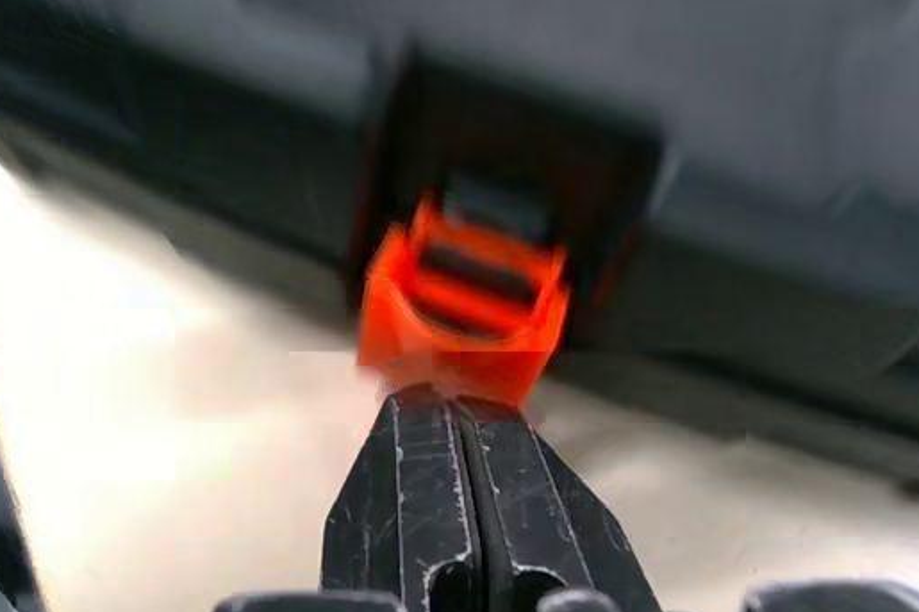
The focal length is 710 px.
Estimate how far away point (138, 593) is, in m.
0.12
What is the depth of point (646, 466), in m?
0.14
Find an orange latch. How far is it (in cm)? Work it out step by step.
Location: (466, 306)
Endpoints: (367, 275), (557, 346)
Size in pixels = sqrt((557 - 367)^2 + (346 - 275)^2) = 203 px
Actual size: about 2.7 cm
Distance = focal length * actual size / size in pixels = 710 * 2.7 / 203 = 9.4 cm
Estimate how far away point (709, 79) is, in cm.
10.4
